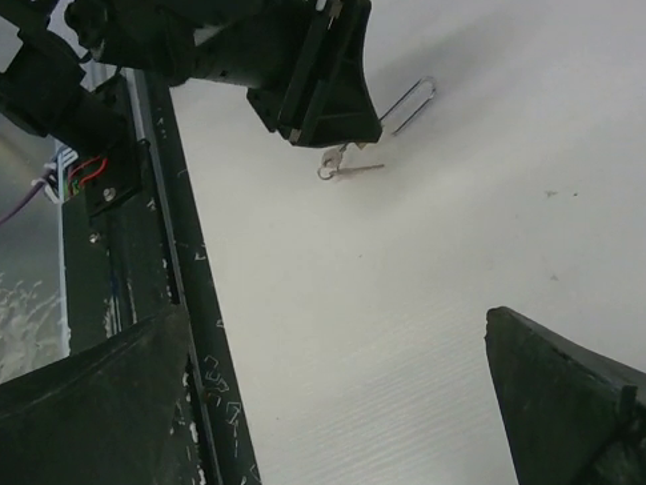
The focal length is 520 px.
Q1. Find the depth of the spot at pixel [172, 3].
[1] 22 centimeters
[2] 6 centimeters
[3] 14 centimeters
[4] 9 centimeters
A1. [1] 22 centimeters

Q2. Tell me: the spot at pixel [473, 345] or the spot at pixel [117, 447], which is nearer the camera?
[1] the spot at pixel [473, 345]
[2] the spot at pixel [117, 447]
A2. [2] the spot at pixel [117, 447]

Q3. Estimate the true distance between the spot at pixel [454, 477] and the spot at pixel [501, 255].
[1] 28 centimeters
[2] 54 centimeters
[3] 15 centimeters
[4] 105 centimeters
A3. [3] 15 centimeters

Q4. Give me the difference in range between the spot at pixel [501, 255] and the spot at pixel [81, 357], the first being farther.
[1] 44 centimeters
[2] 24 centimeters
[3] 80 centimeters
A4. [2] 24 centimeters

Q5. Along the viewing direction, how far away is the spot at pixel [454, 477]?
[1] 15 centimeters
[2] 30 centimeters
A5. [2] 30 centimeters

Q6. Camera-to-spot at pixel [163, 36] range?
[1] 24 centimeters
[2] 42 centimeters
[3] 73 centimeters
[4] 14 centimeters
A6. [1] 24 centimeters

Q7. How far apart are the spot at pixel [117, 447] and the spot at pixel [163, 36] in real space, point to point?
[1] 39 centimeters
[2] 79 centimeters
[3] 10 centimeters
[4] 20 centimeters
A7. [4] 20 centimeters

